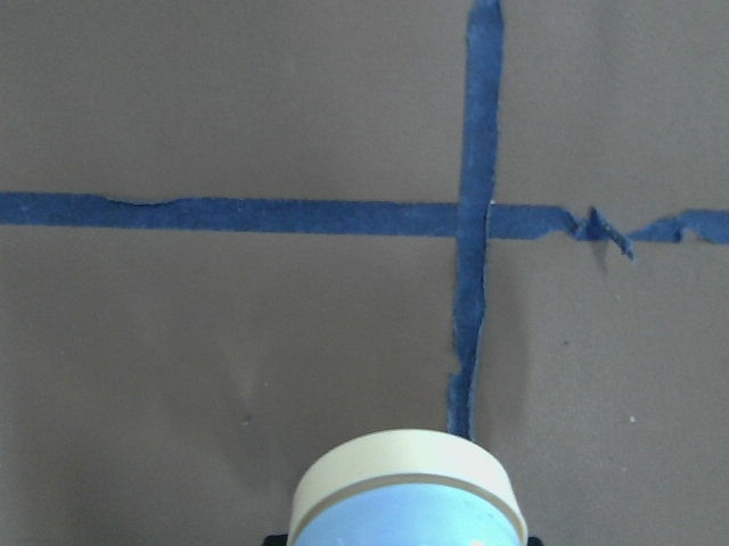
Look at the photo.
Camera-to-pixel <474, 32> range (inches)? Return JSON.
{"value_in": 5.7}
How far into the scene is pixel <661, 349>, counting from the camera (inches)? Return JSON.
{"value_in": 6.2}
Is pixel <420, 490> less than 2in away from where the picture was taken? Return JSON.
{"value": false}
